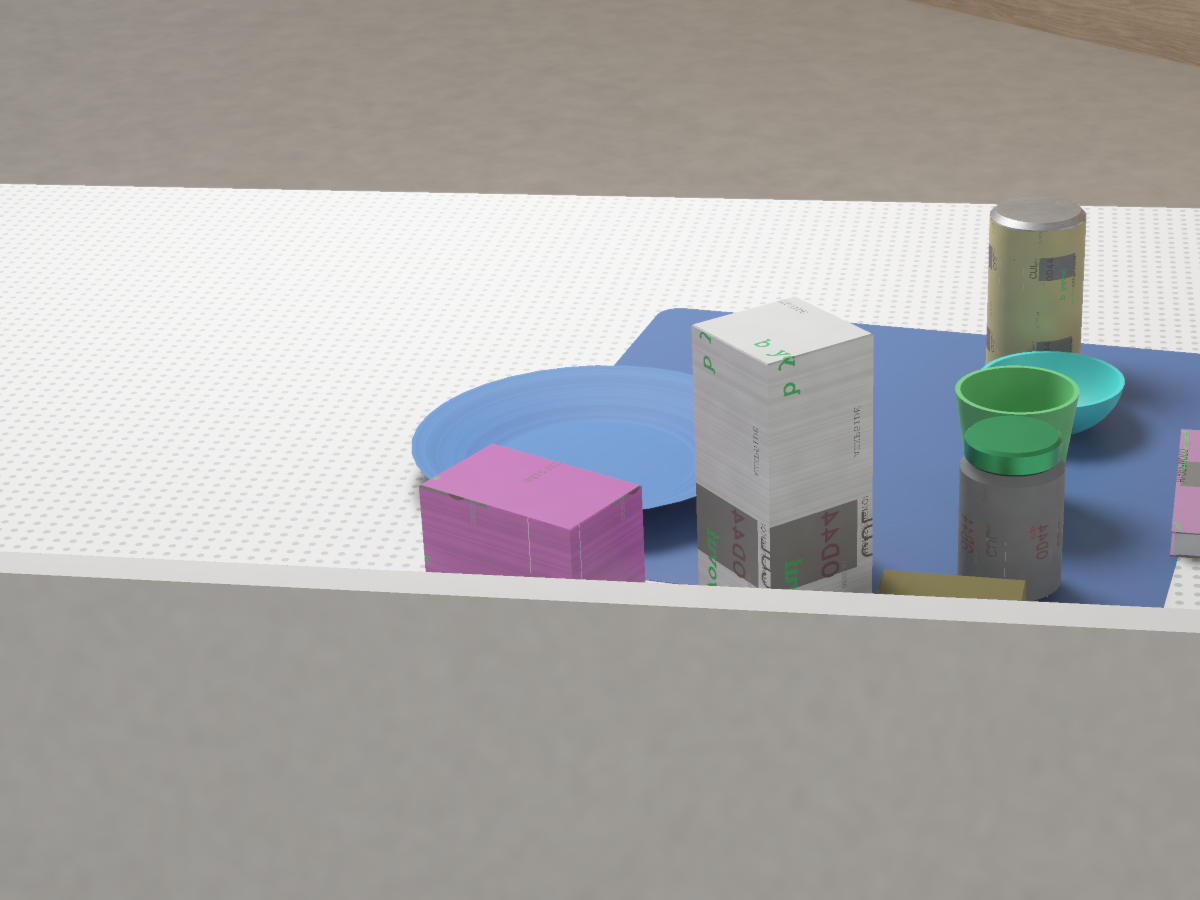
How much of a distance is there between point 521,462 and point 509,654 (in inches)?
16.85

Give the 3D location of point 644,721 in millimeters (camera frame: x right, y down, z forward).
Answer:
(19, 117, 1073)

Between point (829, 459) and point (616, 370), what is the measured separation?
1.293 feet

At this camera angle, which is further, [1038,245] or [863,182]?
[863,182]

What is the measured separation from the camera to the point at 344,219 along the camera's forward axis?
2.12m

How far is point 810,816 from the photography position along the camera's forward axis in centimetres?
107.8

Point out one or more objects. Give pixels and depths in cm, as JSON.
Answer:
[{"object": "can", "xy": [1035, 276], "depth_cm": 169.8}]

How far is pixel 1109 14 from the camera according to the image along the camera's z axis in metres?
5.26

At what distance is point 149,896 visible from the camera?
1.16 metres

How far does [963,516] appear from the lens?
1443 mm

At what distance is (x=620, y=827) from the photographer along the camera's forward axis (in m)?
1.10

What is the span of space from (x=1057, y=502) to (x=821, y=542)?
0.15 m

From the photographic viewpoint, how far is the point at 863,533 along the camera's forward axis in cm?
139.7

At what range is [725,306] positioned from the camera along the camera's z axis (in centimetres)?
190.2

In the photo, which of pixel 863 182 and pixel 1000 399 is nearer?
pixel 1000 399

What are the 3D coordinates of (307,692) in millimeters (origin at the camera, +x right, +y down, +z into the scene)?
(-130, 107, 1098)

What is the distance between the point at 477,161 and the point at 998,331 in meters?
3.10
